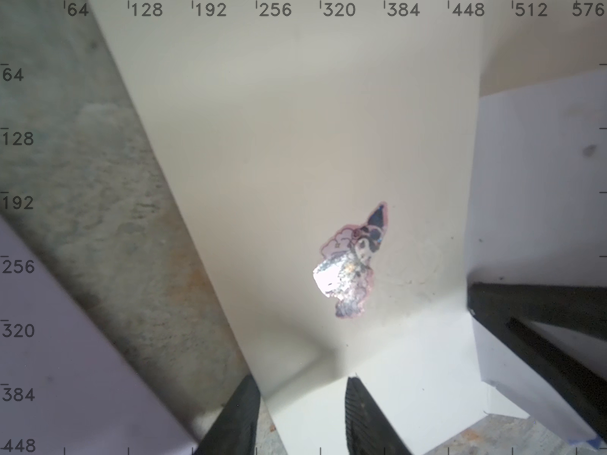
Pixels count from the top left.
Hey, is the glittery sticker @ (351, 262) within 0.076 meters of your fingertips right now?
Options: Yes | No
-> Yes
